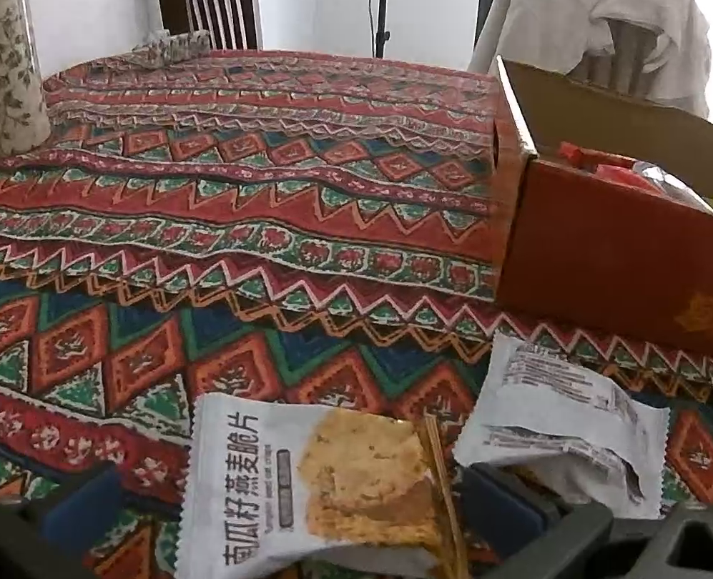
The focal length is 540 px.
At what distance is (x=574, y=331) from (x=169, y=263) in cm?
18.5

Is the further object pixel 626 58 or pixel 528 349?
pixel 626 58

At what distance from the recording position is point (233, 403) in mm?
153

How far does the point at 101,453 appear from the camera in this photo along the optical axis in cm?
14.9

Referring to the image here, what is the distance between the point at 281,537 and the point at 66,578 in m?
0.069

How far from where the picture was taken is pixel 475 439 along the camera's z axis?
15.5 centimetres

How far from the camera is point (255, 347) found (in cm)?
19.6

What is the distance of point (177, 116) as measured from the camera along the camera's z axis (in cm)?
40.4

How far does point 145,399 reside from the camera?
0.170 m

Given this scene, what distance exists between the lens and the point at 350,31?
1.713 m

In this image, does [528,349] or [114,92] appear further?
[114,92]

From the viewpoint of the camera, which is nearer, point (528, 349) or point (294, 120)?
point (528, 349)

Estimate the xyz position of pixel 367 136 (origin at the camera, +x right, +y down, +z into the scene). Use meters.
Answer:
(0.010, -0.110, 0.375)

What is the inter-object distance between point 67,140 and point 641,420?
40.8 centimetres

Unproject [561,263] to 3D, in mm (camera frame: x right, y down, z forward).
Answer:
(84, -12, 208)

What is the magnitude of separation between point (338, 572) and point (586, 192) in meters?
0.157

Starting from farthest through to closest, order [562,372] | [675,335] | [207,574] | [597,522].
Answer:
[675,335], [562,372], [207,574], [597,522]

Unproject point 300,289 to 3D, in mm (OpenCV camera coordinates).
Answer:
(-24, 0, 228)

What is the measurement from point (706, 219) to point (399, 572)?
172 mm

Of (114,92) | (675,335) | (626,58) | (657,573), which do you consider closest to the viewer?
(657,573)

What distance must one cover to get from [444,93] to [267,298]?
1.236ft

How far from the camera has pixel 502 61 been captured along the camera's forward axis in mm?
366

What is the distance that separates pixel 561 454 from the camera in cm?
15.0
